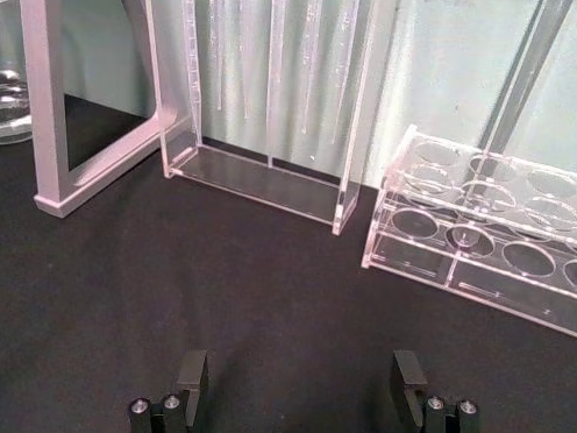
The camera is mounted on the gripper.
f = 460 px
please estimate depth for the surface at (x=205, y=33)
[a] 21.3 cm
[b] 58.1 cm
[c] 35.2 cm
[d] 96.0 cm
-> [c] 35.2 cm
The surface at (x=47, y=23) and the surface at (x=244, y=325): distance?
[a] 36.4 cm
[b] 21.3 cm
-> [b] 21.3 cm
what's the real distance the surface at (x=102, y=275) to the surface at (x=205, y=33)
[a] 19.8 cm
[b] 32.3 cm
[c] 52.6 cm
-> [a] 19.8 cm
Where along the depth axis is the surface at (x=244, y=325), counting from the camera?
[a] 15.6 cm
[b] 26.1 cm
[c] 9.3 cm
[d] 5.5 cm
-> [b] 26.1 cm
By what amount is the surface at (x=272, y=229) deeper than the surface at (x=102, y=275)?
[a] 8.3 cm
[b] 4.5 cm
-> [b] 4.5 cm
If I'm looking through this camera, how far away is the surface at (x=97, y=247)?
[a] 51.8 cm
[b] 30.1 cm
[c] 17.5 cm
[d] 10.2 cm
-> [b] 30.1 cm
